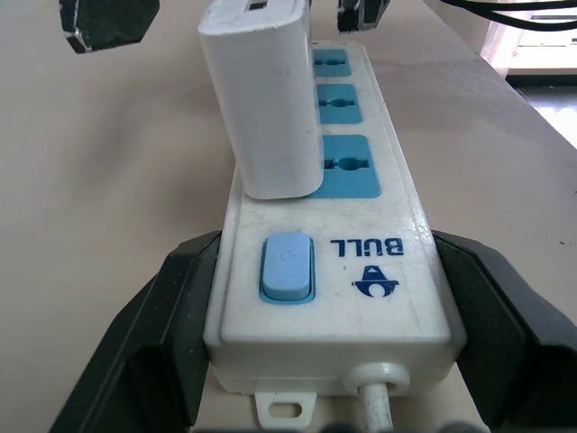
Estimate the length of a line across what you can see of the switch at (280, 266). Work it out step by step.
Actual span ≈ 1.1 cm
Edges: (262, 266), (310, 266)
Span in the image = 310 − 262 = 48 px
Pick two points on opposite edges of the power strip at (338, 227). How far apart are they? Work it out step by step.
Actual span ≈ 6.0 cm
Edges: (216, 270), (419, 200)
Span in the image = √((419 − 216)² + (270 − 200)²) = 215 px
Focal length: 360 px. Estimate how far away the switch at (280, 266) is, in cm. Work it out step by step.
Depth = focal length × actual span ÷ span in the image = 360 × 1.1 ÷ 48 = 8.3 cm
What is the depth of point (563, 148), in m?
0.17
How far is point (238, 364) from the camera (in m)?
0.08
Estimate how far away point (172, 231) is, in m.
0.13
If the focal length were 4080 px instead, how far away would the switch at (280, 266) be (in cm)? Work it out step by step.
Depth = focal length × actual span ÷ span in the image = 4080 × 1.1 ÷ 48 = 93.5 cm
